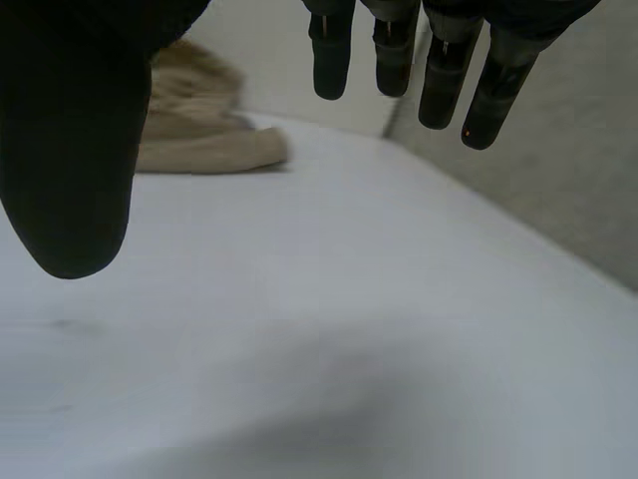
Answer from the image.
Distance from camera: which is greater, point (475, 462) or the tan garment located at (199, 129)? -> the tan garment located at (199, 129)
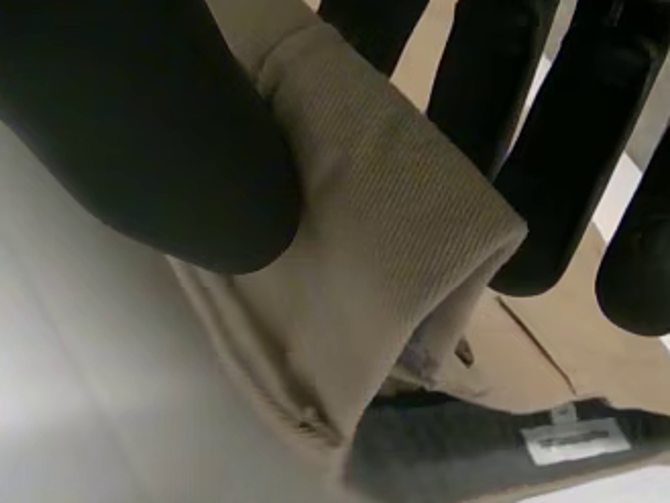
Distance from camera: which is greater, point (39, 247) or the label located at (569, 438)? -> the label located at (569, 438)
